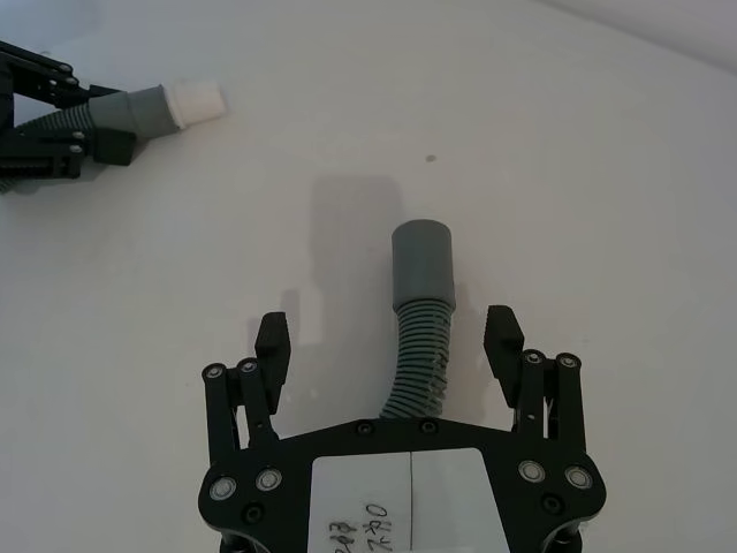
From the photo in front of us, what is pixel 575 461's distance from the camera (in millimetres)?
108

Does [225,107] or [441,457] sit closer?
[441,457]

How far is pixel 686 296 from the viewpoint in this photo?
0.235 metres

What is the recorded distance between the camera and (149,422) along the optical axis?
20.5 centimetres

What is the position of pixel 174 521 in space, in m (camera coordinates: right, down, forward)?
(-0.082, 0.103, 0.188)

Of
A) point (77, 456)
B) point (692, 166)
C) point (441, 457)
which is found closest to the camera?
point (441, 457)

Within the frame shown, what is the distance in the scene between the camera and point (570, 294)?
0.240 metres

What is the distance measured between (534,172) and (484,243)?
61 mm

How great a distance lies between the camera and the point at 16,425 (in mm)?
203

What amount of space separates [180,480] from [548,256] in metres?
0.215

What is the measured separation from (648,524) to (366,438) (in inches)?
5.77

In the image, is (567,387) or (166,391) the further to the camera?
(166,391)

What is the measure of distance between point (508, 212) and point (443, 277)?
92mm

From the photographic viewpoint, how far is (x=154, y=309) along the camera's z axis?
233 mm

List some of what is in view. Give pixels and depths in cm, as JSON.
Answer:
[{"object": "white label", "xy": [380, 483], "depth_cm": 10.4}]

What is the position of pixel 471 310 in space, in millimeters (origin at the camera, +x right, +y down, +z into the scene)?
(52, 18, 235)

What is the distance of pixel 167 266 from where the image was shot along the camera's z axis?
24.5cm

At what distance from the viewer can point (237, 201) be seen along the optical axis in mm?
267
